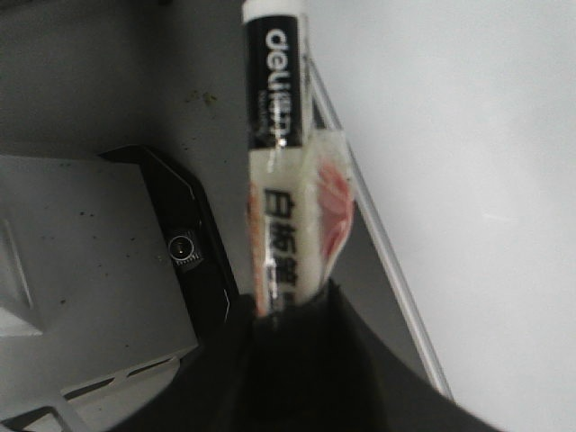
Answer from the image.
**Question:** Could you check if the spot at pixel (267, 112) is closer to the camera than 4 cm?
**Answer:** no

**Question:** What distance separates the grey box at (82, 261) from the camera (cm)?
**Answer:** Its depth is about 60.8 cm.

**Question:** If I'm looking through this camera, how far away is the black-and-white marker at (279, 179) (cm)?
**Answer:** Close to 10.3 cm.

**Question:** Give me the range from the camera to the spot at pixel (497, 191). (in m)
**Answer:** Depth: 0.309 m.

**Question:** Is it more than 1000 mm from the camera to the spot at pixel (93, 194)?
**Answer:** no

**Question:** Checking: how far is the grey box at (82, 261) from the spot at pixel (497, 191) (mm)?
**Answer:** Best guess: 525 mm.

